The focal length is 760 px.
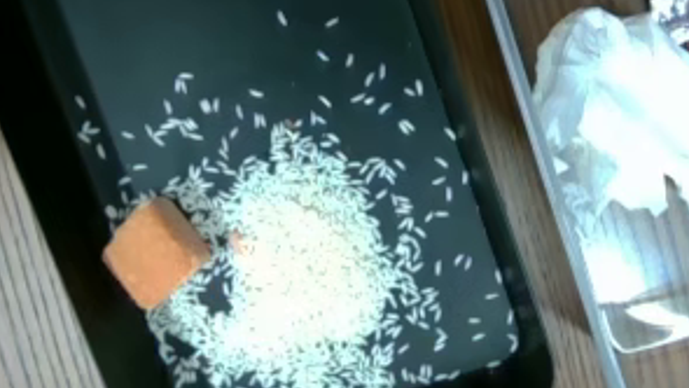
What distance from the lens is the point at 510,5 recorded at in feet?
1.06

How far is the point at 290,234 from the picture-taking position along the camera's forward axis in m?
0.35

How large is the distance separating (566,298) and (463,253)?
5.2cm

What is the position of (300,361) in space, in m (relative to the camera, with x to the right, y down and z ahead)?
(-0.021, 0.078, 0.361)

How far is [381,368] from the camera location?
0.36m

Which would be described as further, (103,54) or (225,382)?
(225,382)

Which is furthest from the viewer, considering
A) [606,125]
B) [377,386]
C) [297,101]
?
[377,386]

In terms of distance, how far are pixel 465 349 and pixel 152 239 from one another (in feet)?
0.49

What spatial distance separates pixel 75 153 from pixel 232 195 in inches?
2.97

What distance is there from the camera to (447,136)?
1.095ft

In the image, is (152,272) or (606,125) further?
(152,272)

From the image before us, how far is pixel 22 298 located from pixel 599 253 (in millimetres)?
274

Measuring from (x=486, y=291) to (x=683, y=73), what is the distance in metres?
0.13

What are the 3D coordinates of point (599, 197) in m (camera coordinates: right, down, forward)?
(0.093, 0.001, 0.276)

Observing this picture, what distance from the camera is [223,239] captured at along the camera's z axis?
353 millimetres

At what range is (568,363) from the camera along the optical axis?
0.35 metres

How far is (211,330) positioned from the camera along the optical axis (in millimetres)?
363

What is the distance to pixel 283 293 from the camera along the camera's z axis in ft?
1.17

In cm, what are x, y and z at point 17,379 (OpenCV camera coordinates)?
(-16.2, 9.2, 38.3)

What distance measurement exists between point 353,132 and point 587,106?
11.2 cm

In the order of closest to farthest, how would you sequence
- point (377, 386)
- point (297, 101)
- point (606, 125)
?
point (606, 125) → point (297, 101) → point (377, 386)

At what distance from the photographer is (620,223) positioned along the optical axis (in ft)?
1.10

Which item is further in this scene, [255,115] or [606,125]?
[255,115]
